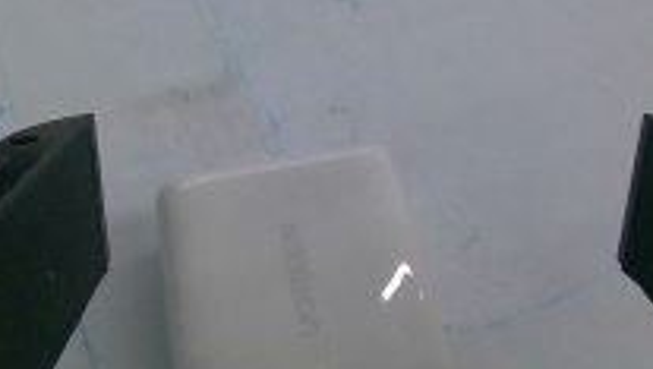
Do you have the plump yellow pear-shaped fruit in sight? no
I'd like the distance from the camera to the spot at x=216, y=29. 175 mm
Determine whether the spot at x=257, y=36 is positioned at a distance of less than 100 mm from the camera. no
Is distance camera to the white plug-in charger at x=304, y=298 smaller than 55 mm? no
